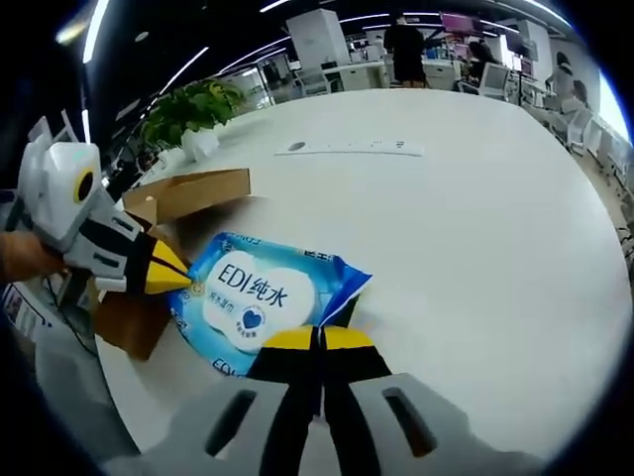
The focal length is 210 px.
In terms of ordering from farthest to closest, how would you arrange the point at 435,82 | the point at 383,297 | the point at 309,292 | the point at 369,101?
the point at 435,82, the point at 369,101, the point at 383,297, the point at 309,292

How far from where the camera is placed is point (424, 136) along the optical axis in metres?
0.32

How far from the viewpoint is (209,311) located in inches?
5.88

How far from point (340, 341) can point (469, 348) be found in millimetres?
108

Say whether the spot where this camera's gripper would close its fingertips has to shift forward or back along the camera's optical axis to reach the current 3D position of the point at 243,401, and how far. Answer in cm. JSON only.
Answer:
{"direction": "back", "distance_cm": 7.8}

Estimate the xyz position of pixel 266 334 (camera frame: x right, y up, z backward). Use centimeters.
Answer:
(-3.4, -6.7, -12.6)

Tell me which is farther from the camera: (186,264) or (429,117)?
(429,117)

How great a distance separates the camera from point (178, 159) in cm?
87.1

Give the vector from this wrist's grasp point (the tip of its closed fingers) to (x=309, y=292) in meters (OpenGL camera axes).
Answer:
(-0.017, 0.017, -0.009)

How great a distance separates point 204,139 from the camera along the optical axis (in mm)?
609

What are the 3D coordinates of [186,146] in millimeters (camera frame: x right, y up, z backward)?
(-466, 314, -588)

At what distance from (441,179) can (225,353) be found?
299mm

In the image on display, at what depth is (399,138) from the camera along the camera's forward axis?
1.092 ft

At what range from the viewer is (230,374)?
0.11 m

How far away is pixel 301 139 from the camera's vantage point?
44.2 cm

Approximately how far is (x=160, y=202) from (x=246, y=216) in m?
0.13

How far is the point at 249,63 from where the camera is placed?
14.468 ft

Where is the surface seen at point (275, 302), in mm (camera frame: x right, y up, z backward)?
(-29, -48, -139)

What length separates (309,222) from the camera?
0.799 ft

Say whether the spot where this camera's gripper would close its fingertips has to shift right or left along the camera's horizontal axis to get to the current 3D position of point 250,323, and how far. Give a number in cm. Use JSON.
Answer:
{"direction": "left", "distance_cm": 6.0}

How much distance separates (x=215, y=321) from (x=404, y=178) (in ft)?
0.88

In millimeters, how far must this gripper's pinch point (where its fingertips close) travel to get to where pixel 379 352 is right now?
46

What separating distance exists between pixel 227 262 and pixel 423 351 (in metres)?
0.18

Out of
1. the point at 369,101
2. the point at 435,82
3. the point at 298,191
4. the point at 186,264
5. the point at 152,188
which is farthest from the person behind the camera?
the point at 435,82

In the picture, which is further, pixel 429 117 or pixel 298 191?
pixel 429 117

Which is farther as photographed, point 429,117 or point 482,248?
point 429,117

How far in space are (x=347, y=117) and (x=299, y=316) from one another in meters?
0.51
